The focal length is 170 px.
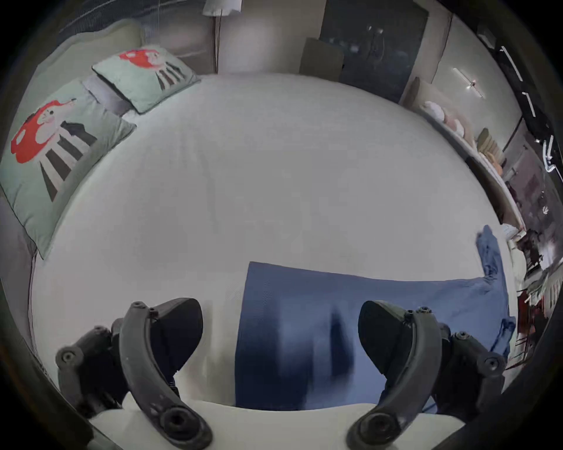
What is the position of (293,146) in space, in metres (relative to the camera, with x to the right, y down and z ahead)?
(0.019, -0.130, 0.258)

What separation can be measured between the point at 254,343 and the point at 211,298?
0.054 m

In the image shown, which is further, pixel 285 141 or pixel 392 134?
pixel 392 134

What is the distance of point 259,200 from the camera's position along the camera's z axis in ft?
0.631

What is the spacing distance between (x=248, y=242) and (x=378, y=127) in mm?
488

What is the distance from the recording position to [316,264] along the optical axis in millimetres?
158

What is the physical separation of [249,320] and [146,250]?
136 mm

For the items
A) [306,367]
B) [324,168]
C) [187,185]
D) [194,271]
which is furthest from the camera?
[324,168]

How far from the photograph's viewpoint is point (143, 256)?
0.462 ft

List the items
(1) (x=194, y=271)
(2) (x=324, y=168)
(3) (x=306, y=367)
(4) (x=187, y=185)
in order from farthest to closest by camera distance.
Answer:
(2) (x=324, y=168)
(4) (x=187, y=185)
(1) (x=194, y=271)
(3) (x=306, y=367)

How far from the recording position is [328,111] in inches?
14.89

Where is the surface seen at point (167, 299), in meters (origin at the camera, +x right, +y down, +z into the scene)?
(-0.108, 0.071, 0.124)

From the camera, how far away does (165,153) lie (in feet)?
0.760

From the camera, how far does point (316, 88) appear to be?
0.544m

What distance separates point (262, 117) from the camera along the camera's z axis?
1.030ft

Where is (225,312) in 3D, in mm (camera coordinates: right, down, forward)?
(-49, 76, 127)

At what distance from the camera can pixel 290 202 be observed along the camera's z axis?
0.195m

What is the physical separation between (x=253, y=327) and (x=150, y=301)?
0.107m

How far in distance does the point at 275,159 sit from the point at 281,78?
0.722 metres

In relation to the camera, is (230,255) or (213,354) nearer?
(213,354)

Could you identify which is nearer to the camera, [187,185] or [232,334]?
[232,334]

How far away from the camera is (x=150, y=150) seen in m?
0.238

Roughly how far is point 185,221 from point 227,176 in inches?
3.25
